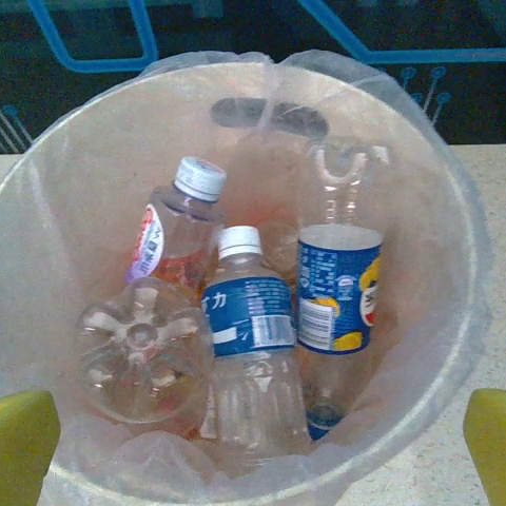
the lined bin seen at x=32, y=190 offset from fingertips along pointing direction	0.176 m.
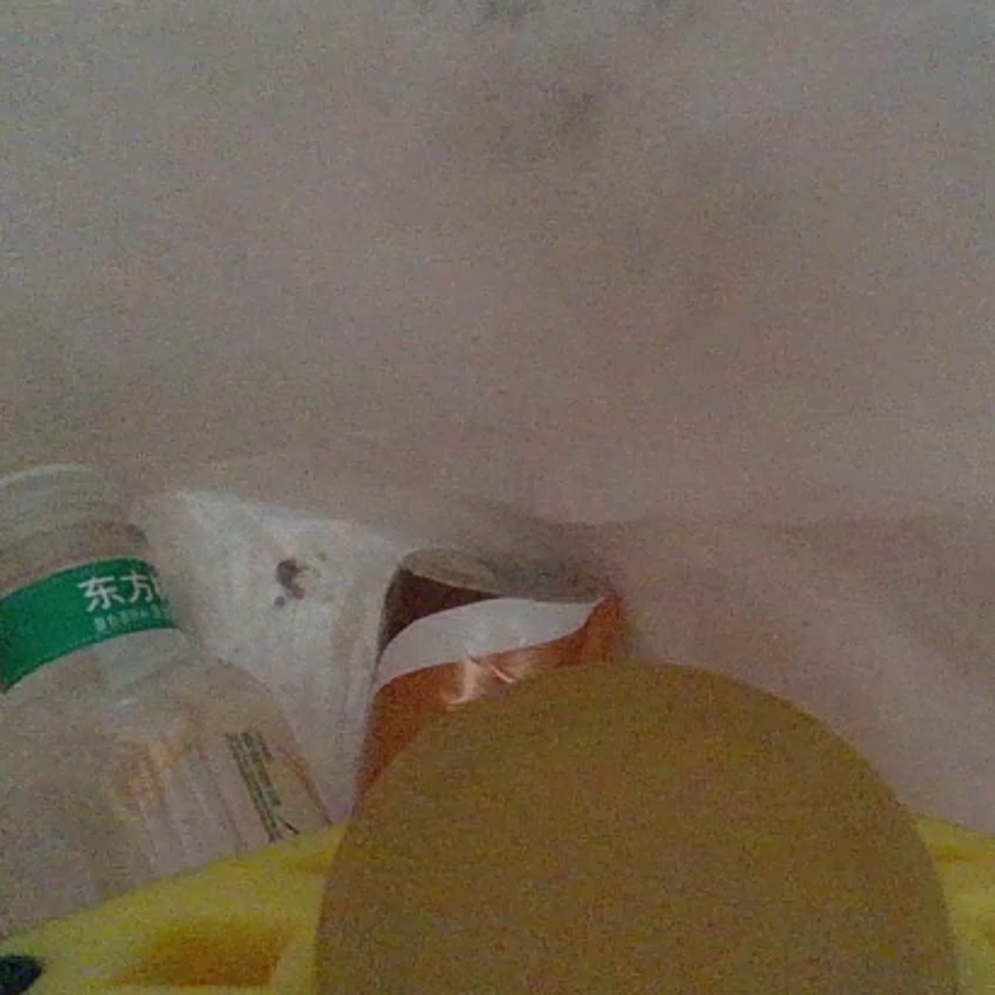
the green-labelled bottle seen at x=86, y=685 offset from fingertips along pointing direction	0.098 m.
